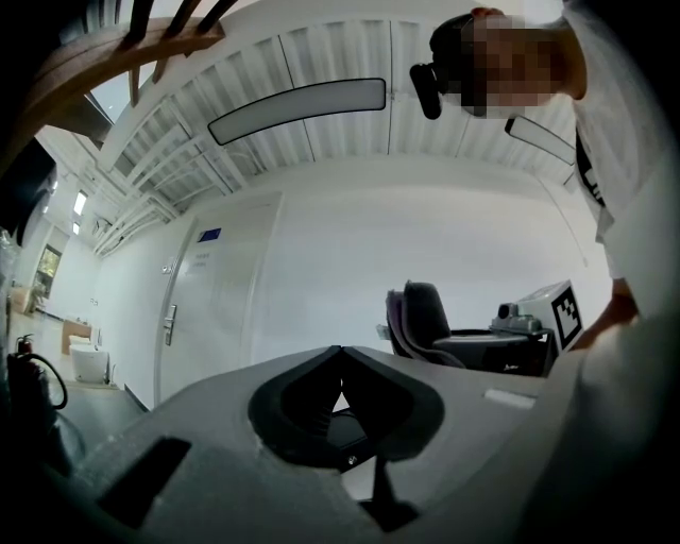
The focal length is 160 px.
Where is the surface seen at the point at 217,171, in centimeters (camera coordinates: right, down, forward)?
(-119.9, -95.5, 119.6)

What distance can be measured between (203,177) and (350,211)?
177.7 centimetres

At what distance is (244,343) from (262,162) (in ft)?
5.519

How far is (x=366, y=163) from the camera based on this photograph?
1.299m

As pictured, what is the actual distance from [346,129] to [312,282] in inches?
54.04

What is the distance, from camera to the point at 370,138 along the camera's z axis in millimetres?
1238

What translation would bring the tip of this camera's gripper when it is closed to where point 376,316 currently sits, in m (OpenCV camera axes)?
(0.175, 0.182, 0.661)

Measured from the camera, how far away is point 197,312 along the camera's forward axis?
3.047 feet

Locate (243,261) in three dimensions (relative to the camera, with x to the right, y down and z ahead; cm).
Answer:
(-67.3, -5.0, 102.5)

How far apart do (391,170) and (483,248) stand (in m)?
0.946

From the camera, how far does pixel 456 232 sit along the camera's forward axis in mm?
905

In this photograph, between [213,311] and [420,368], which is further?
[213,311]

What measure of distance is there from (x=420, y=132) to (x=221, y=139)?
1682mm

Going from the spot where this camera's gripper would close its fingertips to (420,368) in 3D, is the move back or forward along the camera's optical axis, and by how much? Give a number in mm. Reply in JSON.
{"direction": "back", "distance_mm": 44}

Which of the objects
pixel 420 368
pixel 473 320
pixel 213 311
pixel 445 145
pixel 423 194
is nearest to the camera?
pixel 420 368

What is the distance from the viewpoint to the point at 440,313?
13.9 centimetres

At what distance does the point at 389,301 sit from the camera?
154 mm

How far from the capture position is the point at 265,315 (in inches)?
33.51

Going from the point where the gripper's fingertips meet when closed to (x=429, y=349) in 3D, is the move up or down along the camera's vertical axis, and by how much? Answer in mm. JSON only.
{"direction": "down", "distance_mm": 21}

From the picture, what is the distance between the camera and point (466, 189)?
3.434 ft

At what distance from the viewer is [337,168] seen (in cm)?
131.1

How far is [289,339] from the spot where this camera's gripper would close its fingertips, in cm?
78.8

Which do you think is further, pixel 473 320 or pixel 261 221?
pixel 261 221

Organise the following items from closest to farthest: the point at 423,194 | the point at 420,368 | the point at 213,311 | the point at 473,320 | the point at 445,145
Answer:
the point at 420,368, the point at 473,320, the point at 213,311, the point at 423,194, the point at 445,145

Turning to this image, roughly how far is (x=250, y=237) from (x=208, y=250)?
1.485 feet

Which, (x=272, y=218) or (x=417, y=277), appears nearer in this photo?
(x=417, y=277)

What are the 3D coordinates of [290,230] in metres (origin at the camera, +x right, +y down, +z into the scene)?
(-0.344, -0.272, 1.073)
